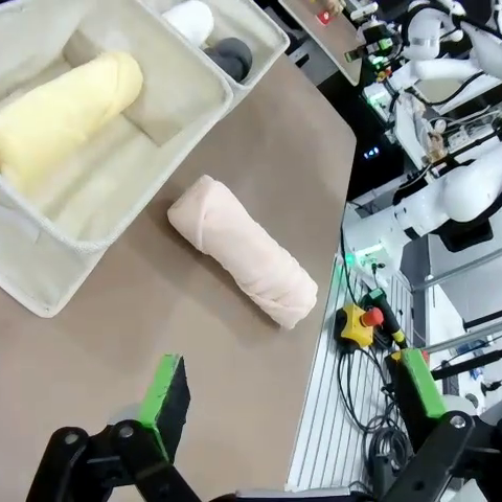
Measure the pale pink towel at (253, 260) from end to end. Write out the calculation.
Actual span ≈ 20.4 cm
Opposite edges: (186, 192), (307, 314)
Apparent span = √((307 − 186)² + (314 − 192)²) = 172 px
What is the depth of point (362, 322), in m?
0.826
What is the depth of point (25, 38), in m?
0.256
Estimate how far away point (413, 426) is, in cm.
10.9
